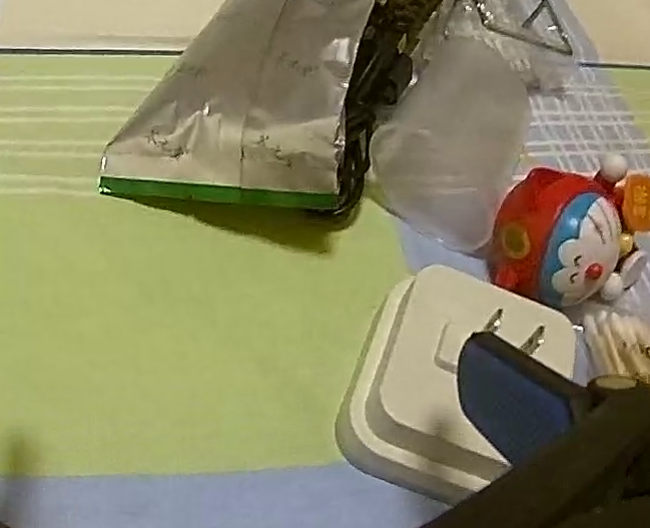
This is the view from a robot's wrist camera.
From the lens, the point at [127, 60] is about 28.0 cm away.
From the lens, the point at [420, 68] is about 26.9 cm away.
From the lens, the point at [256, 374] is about 22.2 cm away.
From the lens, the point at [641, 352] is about 23.3 cm away.
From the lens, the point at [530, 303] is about 22.1 cm away.
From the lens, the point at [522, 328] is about 21.5 cm away.
